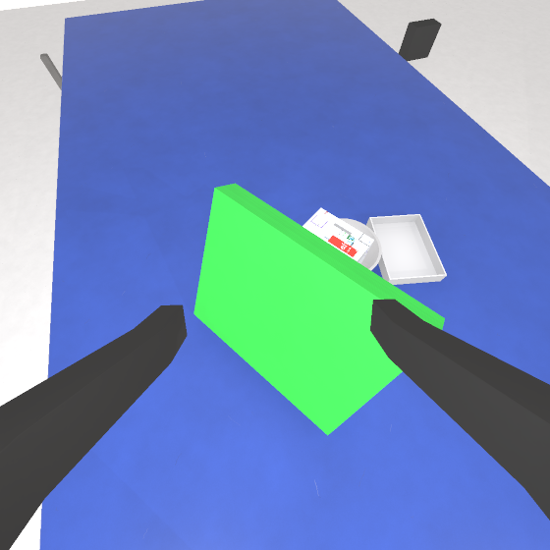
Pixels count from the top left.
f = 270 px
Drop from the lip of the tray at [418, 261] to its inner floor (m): 0.013
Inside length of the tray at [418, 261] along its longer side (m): 0.089
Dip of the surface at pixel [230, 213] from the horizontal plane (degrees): 63
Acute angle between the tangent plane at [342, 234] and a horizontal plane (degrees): 0
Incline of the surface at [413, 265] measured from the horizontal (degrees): 0
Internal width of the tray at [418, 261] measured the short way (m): 0.065
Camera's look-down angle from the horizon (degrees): 62
